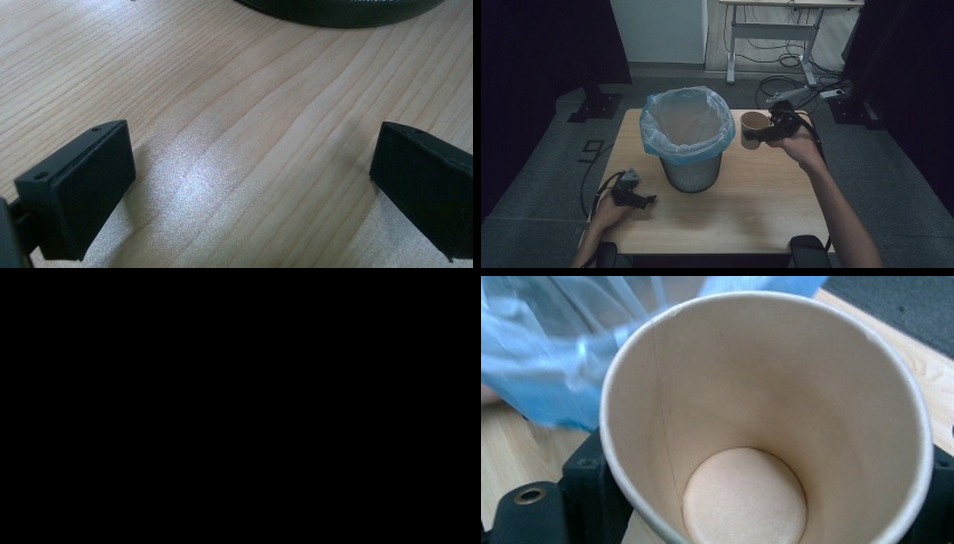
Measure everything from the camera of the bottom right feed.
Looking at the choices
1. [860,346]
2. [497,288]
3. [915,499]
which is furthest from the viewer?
[497,288]

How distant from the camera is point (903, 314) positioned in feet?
4.231

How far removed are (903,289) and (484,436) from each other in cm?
156.9

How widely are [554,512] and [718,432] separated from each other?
103mm

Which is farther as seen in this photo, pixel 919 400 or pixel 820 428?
pixel 820 428

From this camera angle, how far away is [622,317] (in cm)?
34.1

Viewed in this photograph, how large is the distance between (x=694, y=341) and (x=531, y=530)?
6.4cm

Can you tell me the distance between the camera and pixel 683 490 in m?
0.158

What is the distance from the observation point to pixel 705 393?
0.410 ft

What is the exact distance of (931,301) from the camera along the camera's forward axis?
1310 millimetres

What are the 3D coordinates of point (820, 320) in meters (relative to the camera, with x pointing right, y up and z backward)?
(0.029, 0.025, -0.089)

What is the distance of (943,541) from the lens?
7.4 cm

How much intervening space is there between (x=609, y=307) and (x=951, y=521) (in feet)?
1.082

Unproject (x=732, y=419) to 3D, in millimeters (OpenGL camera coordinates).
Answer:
(7, -4, -151)

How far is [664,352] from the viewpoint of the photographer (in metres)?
0.092

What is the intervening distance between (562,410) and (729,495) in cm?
9.1

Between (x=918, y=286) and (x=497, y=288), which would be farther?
(x=918, y=286)

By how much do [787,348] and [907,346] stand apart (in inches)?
16.98

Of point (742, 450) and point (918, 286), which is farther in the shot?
point (918, 286)

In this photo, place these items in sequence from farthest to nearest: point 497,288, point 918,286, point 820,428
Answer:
point 918,286 → point 497,288 → point 820,428

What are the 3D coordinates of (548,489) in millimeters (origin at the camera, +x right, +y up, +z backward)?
(-36, -17, -67)

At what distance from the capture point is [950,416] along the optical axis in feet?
1.255

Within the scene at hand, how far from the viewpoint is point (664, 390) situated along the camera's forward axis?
0.101 meters
